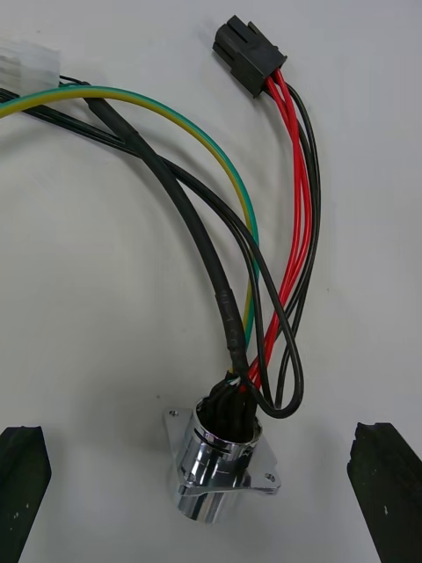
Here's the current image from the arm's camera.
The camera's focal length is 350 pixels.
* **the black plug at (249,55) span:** 2.5 centimetres.
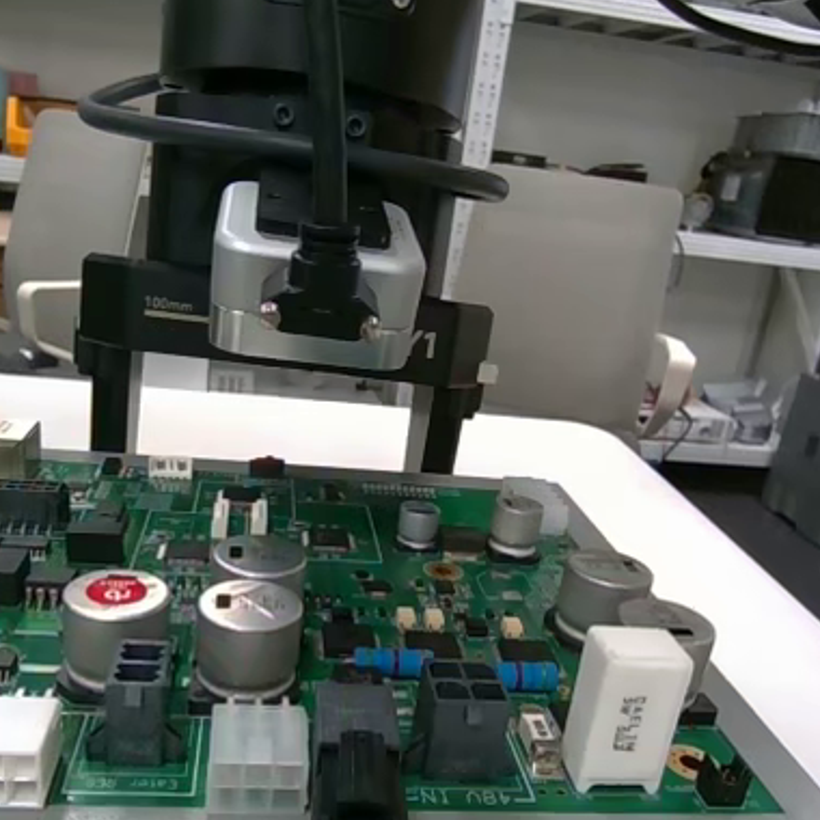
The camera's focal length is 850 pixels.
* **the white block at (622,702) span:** 2.6 centimetres.
